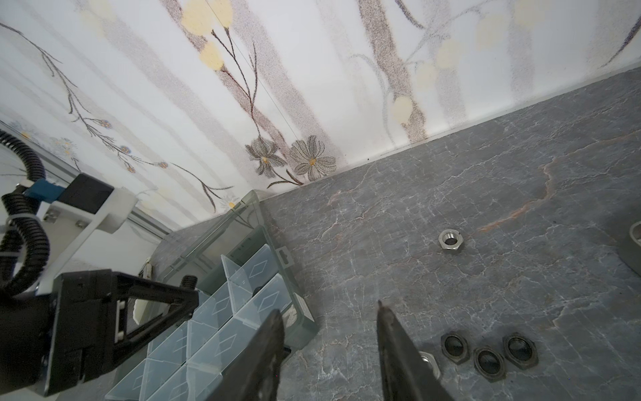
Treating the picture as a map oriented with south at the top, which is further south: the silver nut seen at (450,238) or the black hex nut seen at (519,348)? the silver nut
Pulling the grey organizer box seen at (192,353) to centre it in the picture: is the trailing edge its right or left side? left
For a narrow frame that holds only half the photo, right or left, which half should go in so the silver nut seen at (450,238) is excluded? left
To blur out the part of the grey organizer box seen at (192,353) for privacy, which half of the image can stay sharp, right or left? right
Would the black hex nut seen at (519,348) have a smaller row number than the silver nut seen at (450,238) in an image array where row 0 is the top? no
